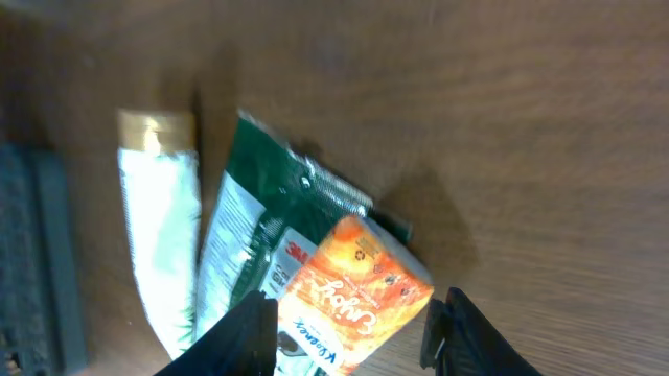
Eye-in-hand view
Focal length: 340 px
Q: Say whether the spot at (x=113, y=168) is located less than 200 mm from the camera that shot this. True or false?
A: false
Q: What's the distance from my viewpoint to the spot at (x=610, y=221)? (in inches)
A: 4.9 in
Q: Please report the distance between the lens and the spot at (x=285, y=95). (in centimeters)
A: 21.0 cm
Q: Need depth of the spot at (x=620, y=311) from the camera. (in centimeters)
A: 12.6 cm
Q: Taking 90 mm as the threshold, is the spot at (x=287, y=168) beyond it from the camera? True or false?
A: true
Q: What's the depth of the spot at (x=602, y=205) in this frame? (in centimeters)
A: 12.6 cm
